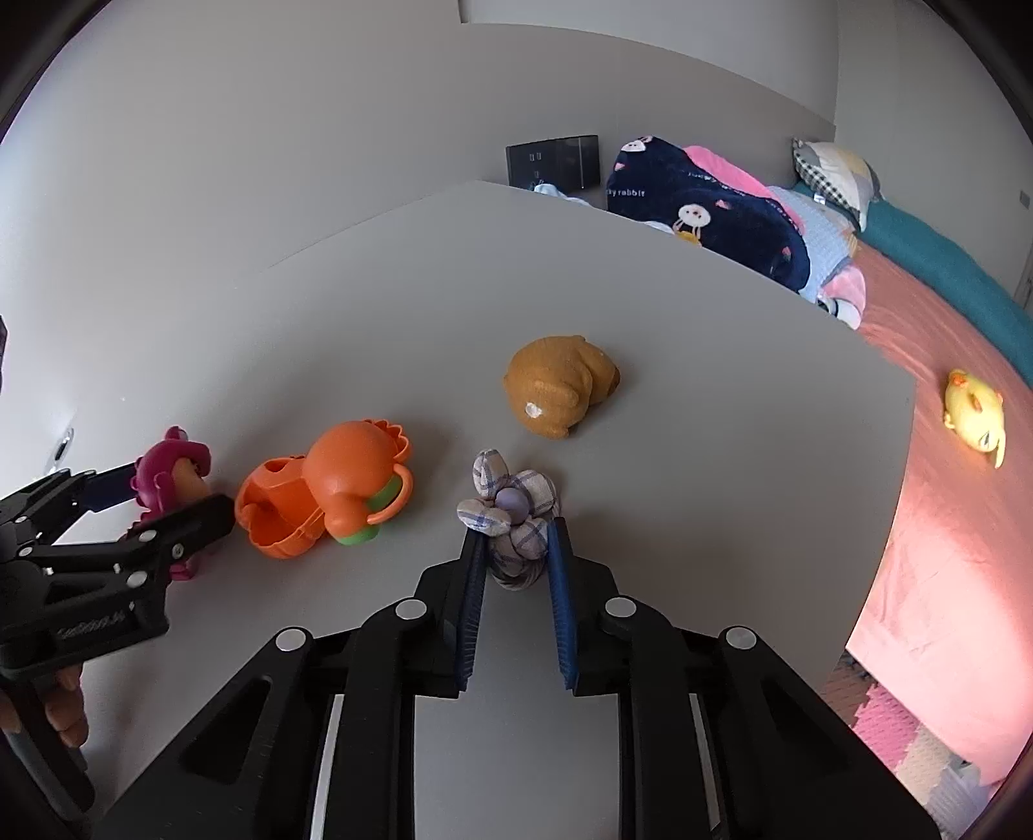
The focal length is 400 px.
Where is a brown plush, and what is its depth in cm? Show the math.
Pixel: (558, 384)
Edge pixels: (525, 345), (587, 413)
Apparent span = sqrt((587 - 525)^2 + (413 - 345)^2) = 92 px
True span ≈ 3.5 cm
Distance from the camera = focal length * true span / apparent span = 400 * 3.5 / 92 = 15.2 cm
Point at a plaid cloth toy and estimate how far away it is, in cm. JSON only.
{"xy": [512, 510], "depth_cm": 12.5}
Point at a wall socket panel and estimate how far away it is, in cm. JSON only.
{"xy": [552, 158], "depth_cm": 45.0}
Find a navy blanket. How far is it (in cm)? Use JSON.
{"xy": [710, 214], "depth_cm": 38.3}
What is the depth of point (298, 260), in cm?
31.7
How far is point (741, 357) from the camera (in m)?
0.180
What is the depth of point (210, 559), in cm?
12.8
